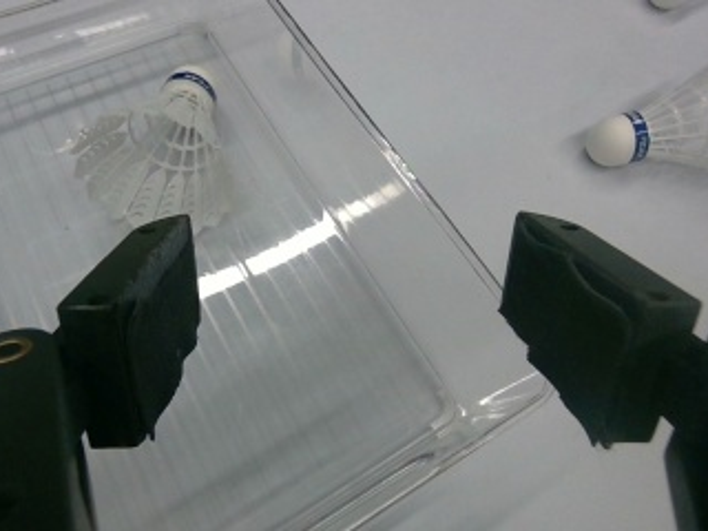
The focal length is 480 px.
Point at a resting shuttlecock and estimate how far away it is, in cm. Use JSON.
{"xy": [151, 164], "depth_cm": 23.4}
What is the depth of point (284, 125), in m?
0.252
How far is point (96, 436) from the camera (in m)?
0.077
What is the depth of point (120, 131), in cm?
24.1
